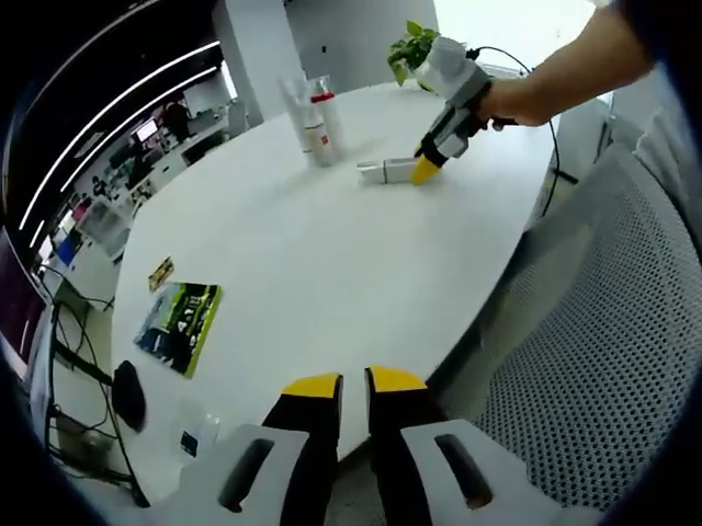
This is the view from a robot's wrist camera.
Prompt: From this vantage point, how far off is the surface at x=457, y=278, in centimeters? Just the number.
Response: 19.9

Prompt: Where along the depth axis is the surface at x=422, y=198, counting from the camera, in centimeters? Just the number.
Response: 28.2

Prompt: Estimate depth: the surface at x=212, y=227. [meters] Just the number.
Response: 0.350

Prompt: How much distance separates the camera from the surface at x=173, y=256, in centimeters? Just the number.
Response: 32.5

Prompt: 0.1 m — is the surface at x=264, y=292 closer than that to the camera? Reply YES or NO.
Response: NO

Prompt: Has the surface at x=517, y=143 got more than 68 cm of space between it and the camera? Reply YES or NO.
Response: NO

